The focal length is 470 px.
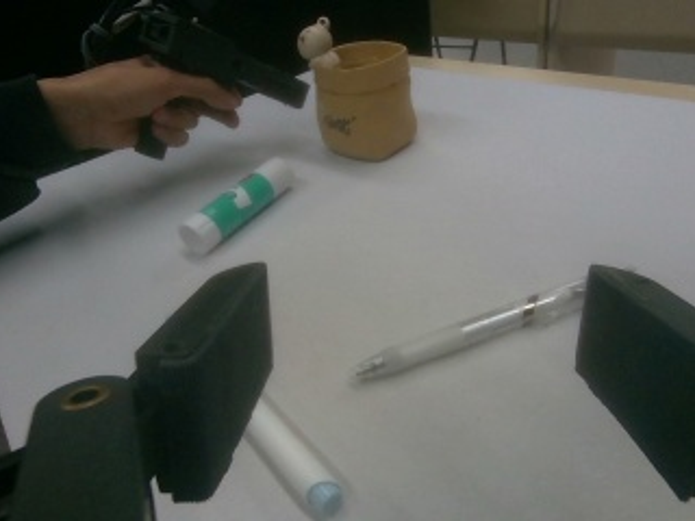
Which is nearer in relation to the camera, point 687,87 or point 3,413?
point 3,413

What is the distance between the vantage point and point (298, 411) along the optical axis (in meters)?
0.210

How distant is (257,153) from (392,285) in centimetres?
24.6

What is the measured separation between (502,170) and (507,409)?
20.6 centimetres

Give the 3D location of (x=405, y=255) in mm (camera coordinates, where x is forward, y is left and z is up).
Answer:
(284, -35, 3)

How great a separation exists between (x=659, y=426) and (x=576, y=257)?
19.6 centimetres

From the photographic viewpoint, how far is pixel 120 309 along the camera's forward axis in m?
0.296

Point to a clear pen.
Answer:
[476,331]

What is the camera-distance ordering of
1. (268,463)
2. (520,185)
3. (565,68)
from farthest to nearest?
(565,68) > (520,185) > (268,463)

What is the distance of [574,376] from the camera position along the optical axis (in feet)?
0.636

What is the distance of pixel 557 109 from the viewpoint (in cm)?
41.0

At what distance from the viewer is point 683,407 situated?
68 millimetres

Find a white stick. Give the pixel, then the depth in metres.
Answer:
(285, 456), 0.187 metres

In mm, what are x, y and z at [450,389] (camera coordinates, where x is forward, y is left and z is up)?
(202, -45, -56)

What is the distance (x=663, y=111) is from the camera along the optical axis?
370 mm

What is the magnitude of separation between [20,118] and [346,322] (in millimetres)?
280

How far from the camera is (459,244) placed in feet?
0.925

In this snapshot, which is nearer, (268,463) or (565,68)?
(268,463)

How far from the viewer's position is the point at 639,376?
3.06 inches
